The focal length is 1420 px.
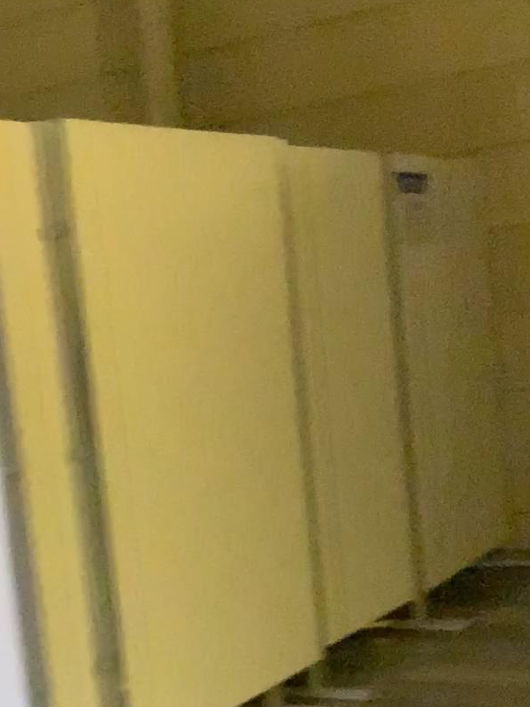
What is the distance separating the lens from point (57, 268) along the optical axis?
3923 mm

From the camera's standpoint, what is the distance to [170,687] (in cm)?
421

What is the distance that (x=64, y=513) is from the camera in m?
3.87

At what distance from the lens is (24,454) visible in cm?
378

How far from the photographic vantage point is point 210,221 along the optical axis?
4.60 m

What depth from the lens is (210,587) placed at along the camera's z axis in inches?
175

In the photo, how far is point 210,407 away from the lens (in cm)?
453
